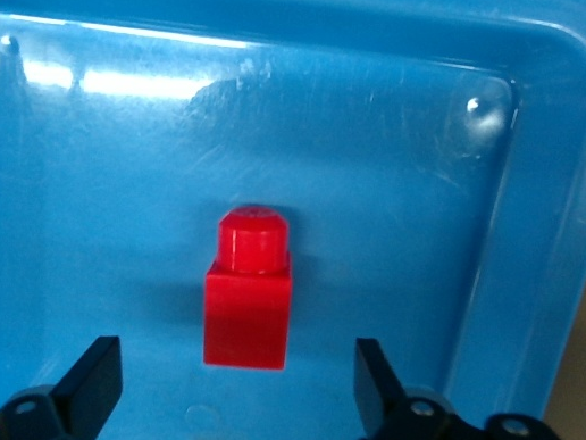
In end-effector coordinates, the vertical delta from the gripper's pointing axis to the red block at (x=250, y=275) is 3.7 cm up.
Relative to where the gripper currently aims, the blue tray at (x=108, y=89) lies 5.0 cm left and 10.5 cm up.
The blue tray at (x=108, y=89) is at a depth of 17.0 cm.
